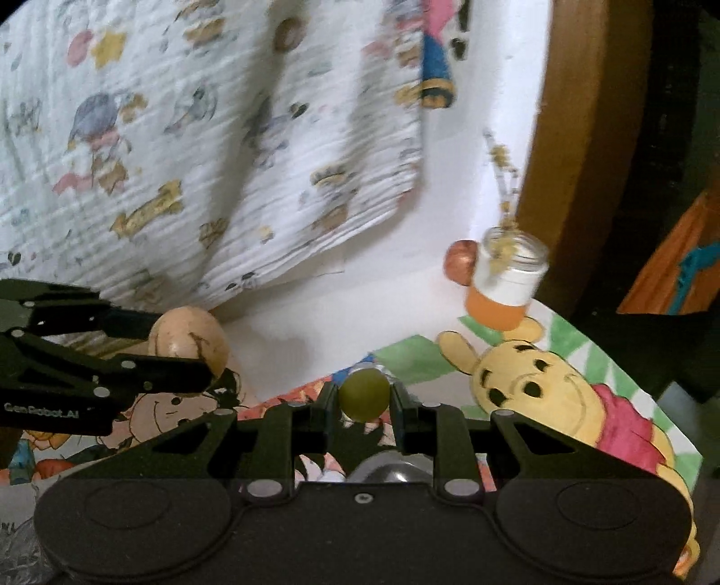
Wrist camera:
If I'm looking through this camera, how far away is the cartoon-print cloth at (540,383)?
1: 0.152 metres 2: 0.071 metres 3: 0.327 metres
3
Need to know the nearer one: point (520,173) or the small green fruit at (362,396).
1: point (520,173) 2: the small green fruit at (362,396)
2
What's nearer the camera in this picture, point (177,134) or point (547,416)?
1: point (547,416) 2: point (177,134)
2
